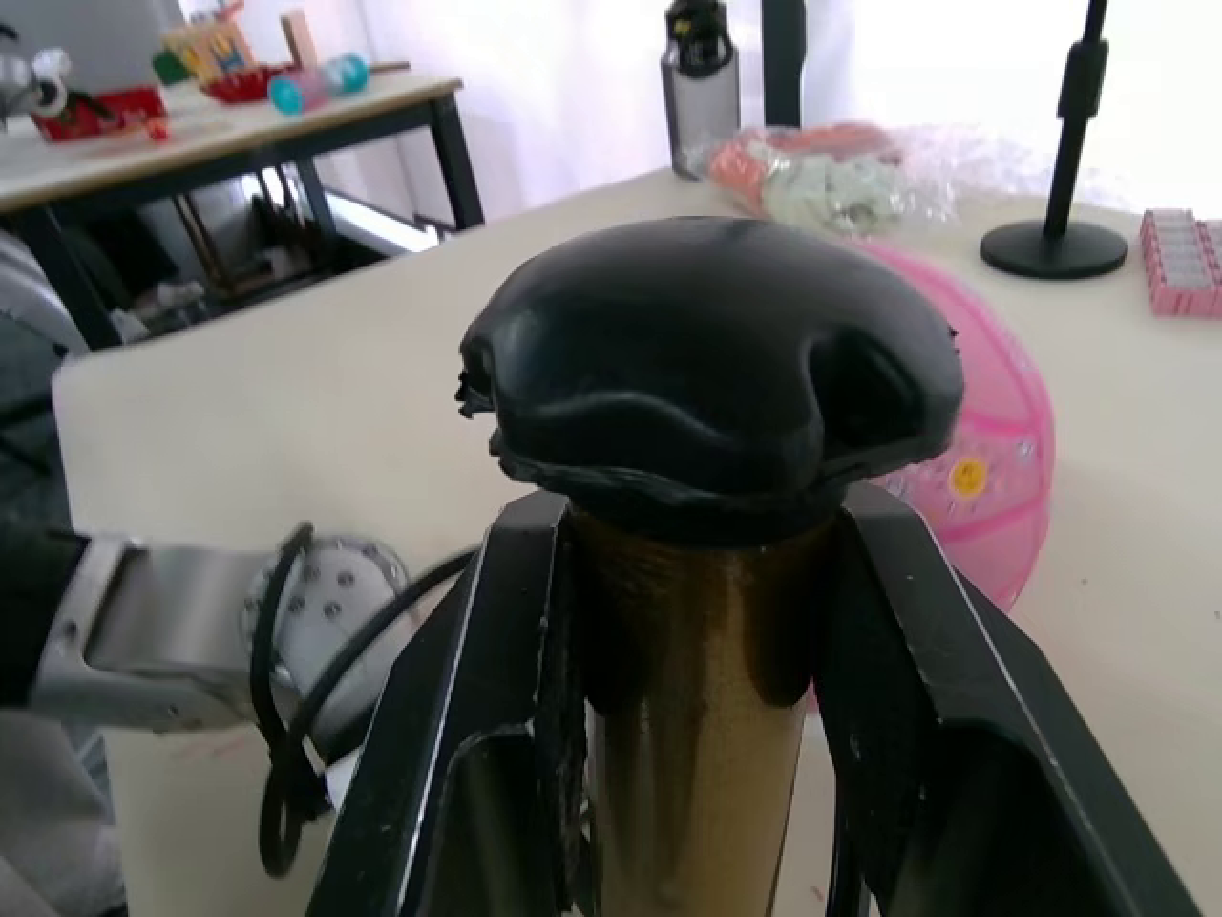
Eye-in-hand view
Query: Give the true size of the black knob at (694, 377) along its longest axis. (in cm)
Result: ~4.6 cm
